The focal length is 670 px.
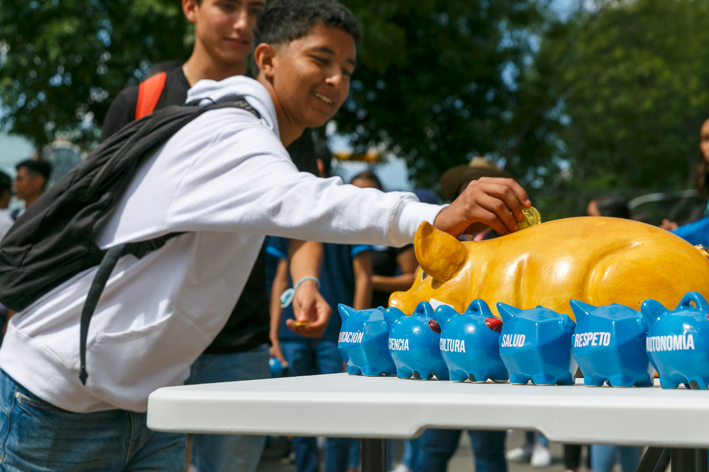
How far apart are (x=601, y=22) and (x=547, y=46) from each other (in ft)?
9.66

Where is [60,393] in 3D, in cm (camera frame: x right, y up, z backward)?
(-65, -35, -147)

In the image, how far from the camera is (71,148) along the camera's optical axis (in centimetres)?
1138

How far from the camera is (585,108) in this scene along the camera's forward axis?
22.3m

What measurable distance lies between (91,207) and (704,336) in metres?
1.21

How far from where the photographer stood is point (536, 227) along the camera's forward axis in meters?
1.31

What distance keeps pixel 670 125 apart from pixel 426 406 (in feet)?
82.4

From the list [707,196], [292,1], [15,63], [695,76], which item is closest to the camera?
[292,1]

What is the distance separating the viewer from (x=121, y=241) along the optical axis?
4.83ft

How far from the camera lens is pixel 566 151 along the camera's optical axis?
2762cm

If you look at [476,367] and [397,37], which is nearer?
[476,367]

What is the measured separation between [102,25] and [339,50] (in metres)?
8.69

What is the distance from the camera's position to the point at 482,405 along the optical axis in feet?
2.58

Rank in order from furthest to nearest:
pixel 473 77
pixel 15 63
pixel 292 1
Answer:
pixel 473 77 > pixel 15 63 > pixel 292 1

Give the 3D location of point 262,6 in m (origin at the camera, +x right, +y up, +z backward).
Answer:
(-0.34, 0.85, -2.49)

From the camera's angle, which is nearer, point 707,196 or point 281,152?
point 281,152

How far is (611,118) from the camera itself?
2391 cm

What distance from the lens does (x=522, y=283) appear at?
48.4 inches

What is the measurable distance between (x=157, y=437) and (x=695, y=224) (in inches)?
68.2

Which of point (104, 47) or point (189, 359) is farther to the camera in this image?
point (104, 47)

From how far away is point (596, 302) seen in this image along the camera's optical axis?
1.15 meters

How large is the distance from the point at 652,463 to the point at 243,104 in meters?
1.26

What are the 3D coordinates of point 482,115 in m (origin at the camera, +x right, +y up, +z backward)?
(2.87, 2.72, -15.08)
